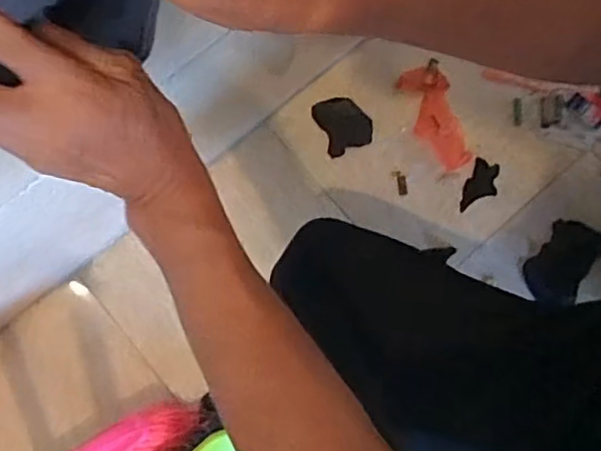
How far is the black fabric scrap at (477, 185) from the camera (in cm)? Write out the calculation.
Endpoints: (483, 158), (461, 213)
Real size ~ 7.4 cm
Size in the image = sqrt((483 - 461)**2 + (213 - 158)**2) = 59 px
Focal length ~ 640 px
Distance from the camera = focal length * real size / size in the image = 640 * 7.4 / 59 = 80.3 cm
